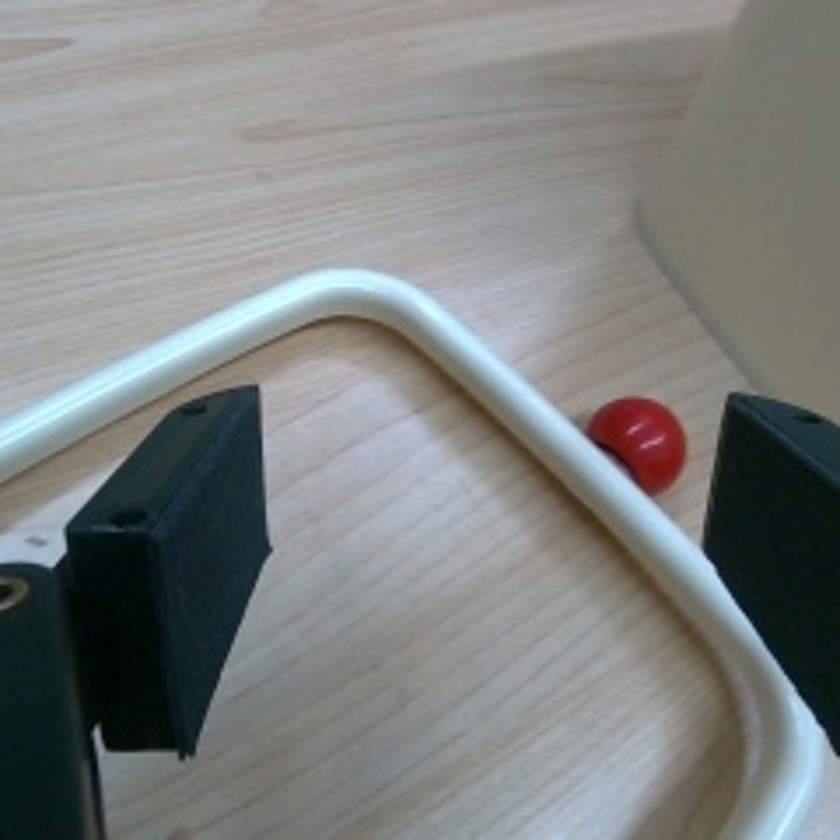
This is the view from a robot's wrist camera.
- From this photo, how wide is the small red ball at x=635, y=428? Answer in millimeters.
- 22 mm.
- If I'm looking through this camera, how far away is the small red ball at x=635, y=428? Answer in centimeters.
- 18 cm.
